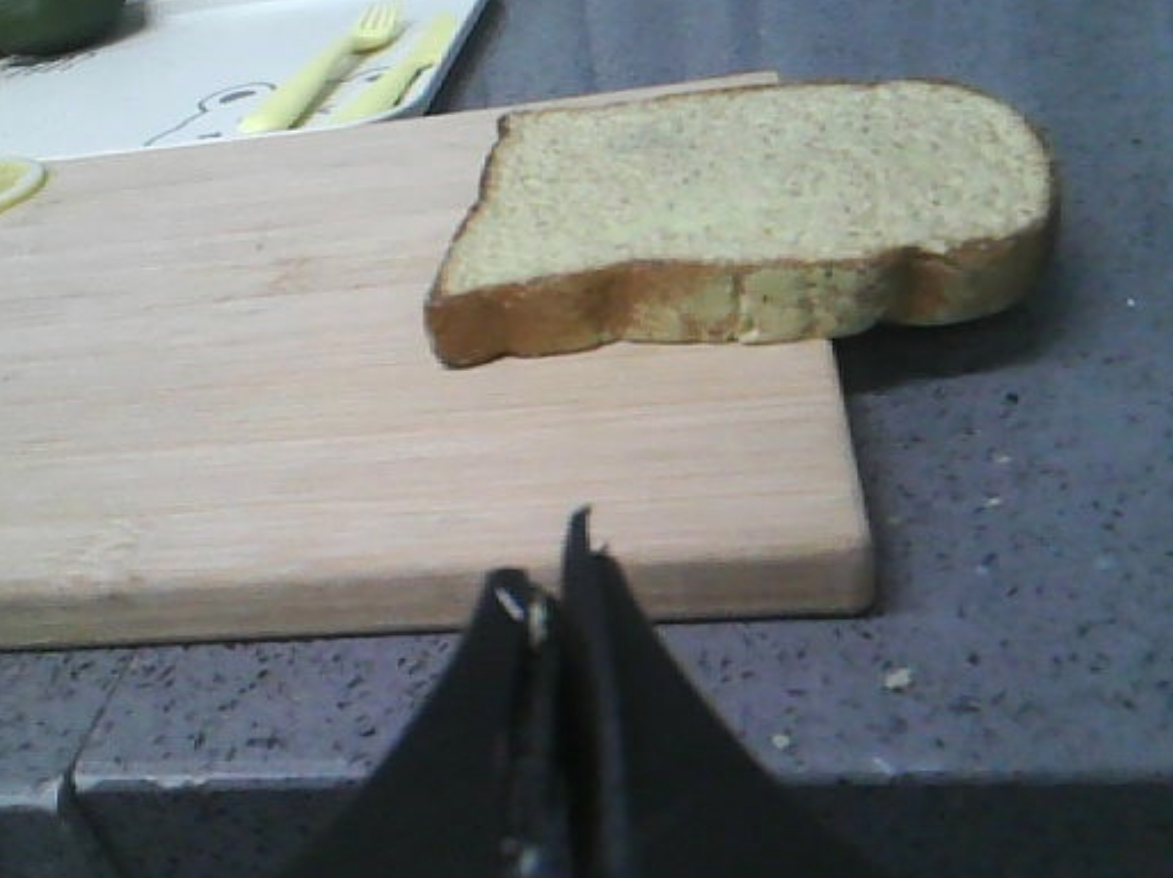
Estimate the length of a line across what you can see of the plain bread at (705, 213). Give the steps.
Physical size ≈ 14.1 cm
Endpoints: (456, 233), (1055, 187)
Size in the image = √((1055 − 456)² + (233 − 187)²) = 601 px
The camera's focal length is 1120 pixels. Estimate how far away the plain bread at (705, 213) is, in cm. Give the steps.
Depth = focal length × physical size ÷ size in the image = 1120 × 14.1 ÷ 601 = 26.3 cm
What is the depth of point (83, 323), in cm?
31.4
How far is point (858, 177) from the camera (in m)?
0.274
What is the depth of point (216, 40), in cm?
61.9
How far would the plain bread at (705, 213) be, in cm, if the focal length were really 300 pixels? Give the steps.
Depth = focal length × physical size ÷ size in the image = 300 × 14.1 ÷ 601 = 7.0 cm
